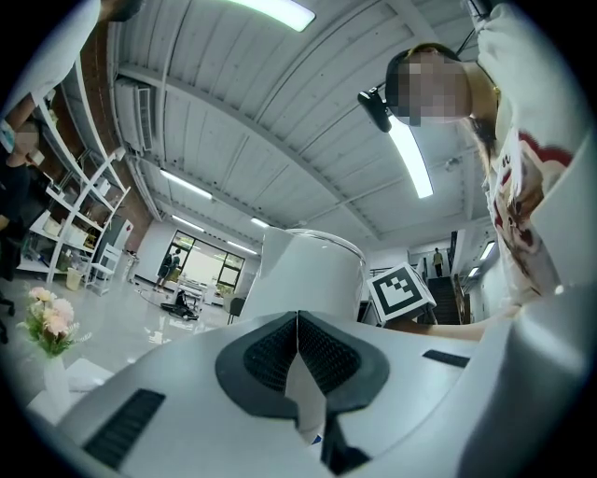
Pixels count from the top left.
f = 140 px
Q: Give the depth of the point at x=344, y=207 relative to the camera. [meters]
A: About 2.46 metres
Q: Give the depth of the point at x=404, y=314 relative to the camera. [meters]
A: About 0.14 metres
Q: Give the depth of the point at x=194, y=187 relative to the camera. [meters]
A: About 2.35 metres
